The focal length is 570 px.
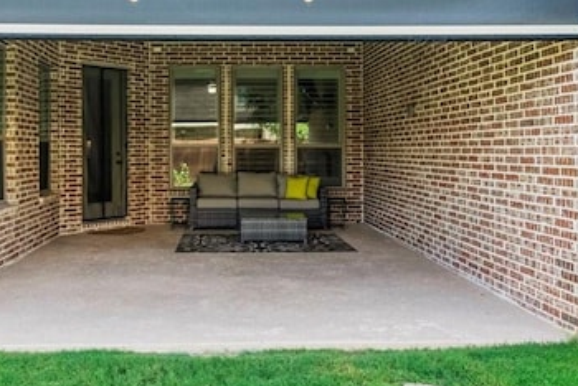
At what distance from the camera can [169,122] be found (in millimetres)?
10003

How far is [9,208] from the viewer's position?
6118 millimetres

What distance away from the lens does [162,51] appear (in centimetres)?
987

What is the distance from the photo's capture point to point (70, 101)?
8292 millimetres

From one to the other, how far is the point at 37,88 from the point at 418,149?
16.7ft

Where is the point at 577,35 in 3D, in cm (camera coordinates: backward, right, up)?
(-410, 198, 111)

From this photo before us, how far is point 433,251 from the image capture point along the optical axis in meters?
6.88

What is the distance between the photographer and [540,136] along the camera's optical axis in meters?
4.71

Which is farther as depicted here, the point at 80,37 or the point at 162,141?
the point at 162,141

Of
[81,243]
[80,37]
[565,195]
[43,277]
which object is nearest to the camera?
[80,37]

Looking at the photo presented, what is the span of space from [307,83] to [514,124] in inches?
220

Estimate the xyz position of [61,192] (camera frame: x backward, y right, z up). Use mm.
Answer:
(-8207, -3418, 13)

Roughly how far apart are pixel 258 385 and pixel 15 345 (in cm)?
175

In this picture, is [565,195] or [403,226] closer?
[565,195]

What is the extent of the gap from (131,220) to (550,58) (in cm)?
716

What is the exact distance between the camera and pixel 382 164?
9.02m

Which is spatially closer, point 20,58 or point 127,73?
point 20,58

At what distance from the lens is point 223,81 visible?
10081 millimetres

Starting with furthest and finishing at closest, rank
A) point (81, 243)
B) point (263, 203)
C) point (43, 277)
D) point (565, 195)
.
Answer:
point (263, 203)
point (81, 243)
point (43, 277)
point (565, 195)

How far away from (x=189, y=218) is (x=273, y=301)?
15.4 ft

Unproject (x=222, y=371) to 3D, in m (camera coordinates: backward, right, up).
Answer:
(-3.47, -0.41, -1.07)

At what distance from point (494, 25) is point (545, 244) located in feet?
5.88

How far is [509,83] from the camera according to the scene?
16.8 ft
